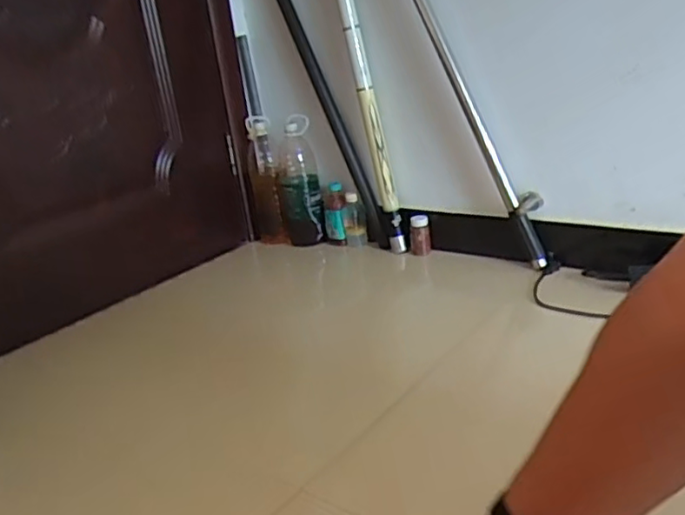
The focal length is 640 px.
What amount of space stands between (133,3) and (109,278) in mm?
605

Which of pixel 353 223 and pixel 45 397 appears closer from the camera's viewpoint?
pixel 45 397

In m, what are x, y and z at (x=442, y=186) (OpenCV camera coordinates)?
(0.218, -0.155, 1.390)

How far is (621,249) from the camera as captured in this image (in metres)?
1.317

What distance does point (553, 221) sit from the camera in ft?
4.270

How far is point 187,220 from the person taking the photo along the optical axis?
156.7 cm

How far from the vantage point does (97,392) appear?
4.295 ft

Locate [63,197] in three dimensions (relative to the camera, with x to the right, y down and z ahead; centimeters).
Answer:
(-58.5, -12.5, 133.3)

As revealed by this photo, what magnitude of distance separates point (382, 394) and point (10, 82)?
39.00 inches

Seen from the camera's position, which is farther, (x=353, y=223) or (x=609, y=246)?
(x=353, y=223)

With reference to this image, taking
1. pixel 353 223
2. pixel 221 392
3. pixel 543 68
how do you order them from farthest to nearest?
pixel 353 223 > pixel 221 392 > pixel 543 68

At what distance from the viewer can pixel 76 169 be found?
1.343 meters

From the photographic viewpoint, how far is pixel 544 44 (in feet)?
2.544

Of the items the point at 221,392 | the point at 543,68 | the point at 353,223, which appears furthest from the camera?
the point at 353,223

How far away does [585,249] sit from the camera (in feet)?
4.414

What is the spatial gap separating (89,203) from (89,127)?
166mm

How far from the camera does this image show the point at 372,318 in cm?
149.2

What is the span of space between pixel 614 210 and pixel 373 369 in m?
0.615

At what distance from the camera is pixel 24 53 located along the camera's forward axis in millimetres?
1198

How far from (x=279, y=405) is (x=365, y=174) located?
0.594 metres

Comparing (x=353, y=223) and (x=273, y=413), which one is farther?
(x=353, y=223)

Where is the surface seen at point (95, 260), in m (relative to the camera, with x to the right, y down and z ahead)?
(-0.550, 0.007, 1.413)

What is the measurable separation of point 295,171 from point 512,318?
2.143ft
